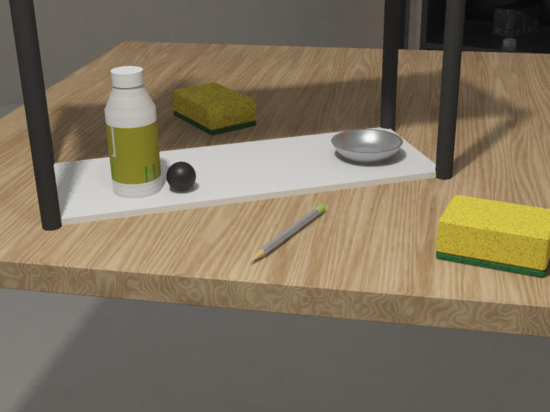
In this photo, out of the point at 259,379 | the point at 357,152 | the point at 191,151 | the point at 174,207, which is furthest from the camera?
the point at 259,379

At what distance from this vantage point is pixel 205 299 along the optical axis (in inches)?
27.09

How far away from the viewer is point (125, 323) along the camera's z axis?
6.404 ft

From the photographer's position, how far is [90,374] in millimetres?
1770

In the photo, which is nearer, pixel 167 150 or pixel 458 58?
pixel 458 58

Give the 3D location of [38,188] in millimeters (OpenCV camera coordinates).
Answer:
(-213, -16, 747)

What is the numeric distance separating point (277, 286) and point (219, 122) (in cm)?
37.1

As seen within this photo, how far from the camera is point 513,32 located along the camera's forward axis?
2.27m

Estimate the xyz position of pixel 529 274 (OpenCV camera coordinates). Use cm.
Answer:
(20.5, 5.5, 66.9)

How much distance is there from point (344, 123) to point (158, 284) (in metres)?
0.42

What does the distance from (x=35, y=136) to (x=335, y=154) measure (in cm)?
33.4

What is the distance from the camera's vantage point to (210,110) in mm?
983

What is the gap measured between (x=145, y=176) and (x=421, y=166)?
11.37 inches

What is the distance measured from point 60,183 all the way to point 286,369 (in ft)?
3.37

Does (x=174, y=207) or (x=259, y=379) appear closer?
(x=174, y=207)

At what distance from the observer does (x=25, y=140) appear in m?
0.99

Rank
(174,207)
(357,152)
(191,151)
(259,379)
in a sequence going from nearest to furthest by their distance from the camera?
(174,207)
(357,152)
(191,151)
(259,379)

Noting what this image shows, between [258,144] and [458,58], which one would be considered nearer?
[458,58]

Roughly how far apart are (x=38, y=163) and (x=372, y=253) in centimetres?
30.4

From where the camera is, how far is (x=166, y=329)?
75.77 inches

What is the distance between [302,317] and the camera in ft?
6.44

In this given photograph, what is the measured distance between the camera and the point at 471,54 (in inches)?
52.57

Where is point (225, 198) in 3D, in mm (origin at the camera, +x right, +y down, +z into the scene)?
(-49, -7, 808)
